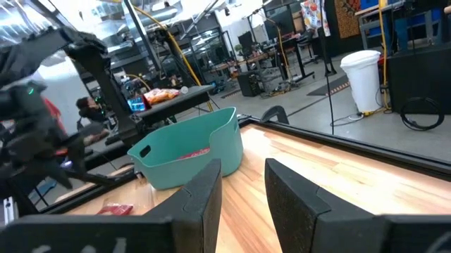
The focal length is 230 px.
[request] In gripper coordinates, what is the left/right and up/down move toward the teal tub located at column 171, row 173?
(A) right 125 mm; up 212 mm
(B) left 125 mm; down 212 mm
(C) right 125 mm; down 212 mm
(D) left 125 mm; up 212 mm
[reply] B
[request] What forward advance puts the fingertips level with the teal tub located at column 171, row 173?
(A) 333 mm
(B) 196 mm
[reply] A
